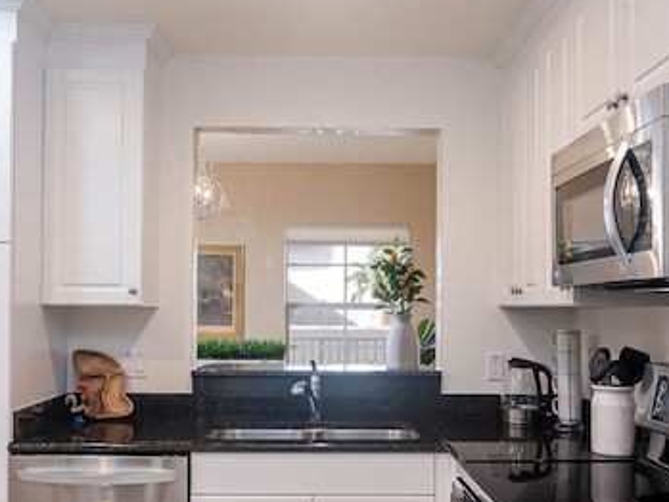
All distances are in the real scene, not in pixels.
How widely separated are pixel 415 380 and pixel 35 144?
1.78 metres

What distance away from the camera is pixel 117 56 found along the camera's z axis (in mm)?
2781

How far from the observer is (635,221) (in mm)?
1604

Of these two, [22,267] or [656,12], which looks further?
[22,267]

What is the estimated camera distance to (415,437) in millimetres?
2664

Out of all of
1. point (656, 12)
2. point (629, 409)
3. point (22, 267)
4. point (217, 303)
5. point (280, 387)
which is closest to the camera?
point (656, 12)

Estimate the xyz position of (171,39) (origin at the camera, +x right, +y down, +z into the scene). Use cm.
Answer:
(-65, -84, 289)

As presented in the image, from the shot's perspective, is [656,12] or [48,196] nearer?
[656,12]

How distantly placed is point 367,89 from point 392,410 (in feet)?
4.55

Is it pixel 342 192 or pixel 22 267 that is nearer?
pixel 22 267

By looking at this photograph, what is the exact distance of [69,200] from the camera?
2739mm

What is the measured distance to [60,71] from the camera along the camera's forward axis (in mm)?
2773

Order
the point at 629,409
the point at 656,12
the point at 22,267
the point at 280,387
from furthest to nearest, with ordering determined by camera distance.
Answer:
the point at 280,387, the point at 22,267, the point at 629,409, the point at 656,12

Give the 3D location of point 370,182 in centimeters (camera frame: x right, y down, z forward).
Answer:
(32, -60, 636)

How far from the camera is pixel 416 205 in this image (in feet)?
20.8

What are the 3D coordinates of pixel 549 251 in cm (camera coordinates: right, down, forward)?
(72, 1, 238)

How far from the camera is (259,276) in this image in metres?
6.34

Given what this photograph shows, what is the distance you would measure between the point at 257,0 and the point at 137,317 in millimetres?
1381

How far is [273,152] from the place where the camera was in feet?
19.5

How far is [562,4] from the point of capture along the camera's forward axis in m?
2.30

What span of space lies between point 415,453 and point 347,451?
23 cm

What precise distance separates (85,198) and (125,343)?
2.16ft

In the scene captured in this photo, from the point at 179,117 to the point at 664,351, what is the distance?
2.10 metres
